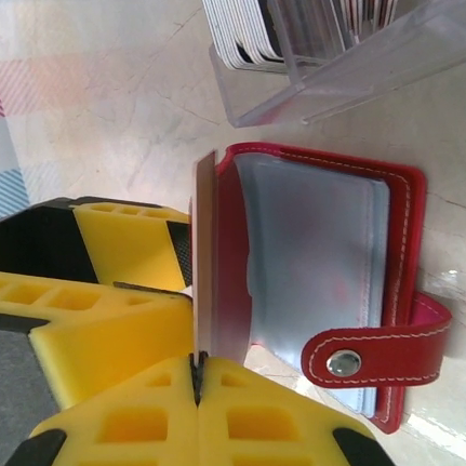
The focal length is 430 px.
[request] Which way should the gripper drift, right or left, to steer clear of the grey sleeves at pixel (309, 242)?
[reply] Left.
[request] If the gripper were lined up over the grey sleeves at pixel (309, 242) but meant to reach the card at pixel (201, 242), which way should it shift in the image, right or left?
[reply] Left.
